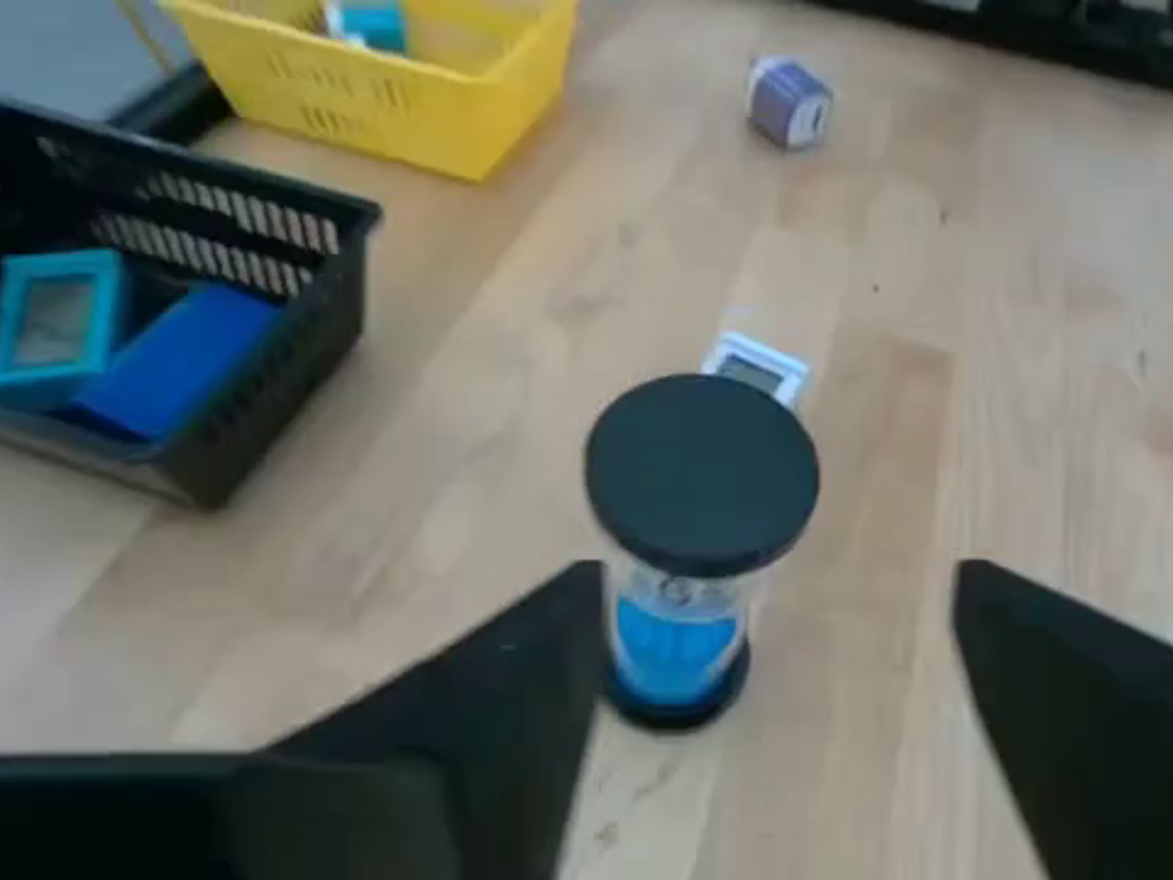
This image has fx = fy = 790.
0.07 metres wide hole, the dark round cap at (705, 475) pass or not yep
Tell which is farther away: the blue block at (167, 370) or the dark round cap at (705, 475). The blue block sits farther back.
